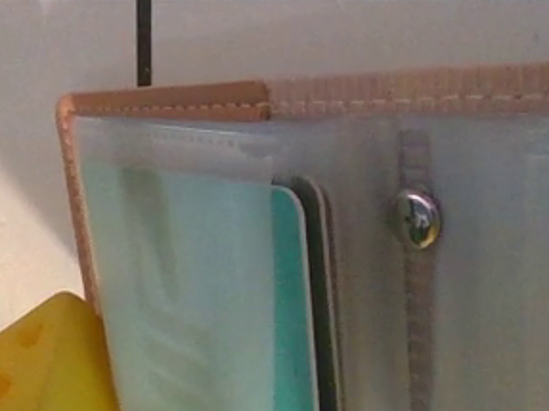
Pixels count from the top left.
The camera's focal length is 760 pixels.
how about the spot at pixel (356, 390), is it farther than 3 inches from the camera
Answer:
Yes.
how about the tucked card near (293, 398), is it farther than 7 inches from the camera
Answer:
No.
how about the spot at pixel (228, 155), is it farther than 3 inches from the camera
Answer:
Yes.
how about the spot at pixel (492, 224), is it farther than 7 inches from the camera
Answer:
No.
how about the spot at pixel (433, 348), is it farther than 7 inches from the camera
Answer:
No.
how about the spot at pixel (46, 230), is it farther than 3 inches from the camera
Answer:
Yes.
